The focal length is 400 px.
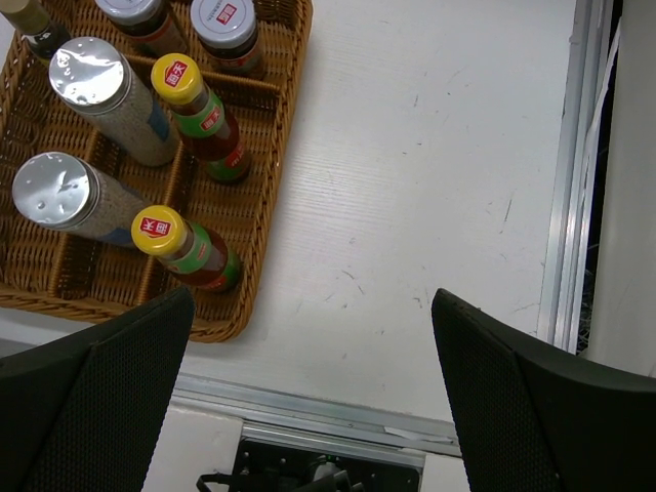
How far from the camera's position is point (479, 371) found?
0.10 meters

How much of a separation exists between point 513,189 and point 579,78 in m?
0.18

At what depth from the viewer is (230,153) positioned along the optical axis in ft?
1.24

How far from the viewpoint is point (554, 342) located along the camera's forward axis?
46.9 centimetres

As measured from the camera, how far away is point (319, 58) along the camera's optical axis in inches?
19.25

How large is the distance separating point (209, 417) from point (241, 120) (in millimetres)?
337

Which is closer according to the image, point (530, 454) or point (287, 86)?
point (530, 454)

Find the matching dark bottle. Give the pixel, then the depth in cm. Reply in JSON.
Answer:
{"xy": [30, 26], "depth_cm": 32.8}

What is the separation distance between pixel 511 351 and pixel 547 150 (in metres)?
0.49

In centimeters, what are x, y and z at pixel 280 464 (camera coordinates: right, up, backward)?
(-5.2, -23.0, -43.0)

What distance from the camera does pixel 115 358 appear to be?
9.5 cm

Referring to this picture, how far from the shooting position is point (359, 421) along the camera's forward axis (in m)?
0.45

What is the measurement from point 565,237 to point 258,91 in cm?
39.9

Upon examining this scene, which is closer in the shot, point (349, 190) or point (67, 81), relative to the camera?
point (67, 81)

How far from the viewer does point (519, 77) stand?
502mm

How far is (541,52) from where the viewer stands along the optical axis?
0.51 meters

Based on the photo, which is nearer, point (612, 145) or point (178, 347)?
point (178, 347)

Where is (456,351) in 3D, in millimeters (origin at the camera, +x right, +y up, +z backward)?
(39, -30, -121)
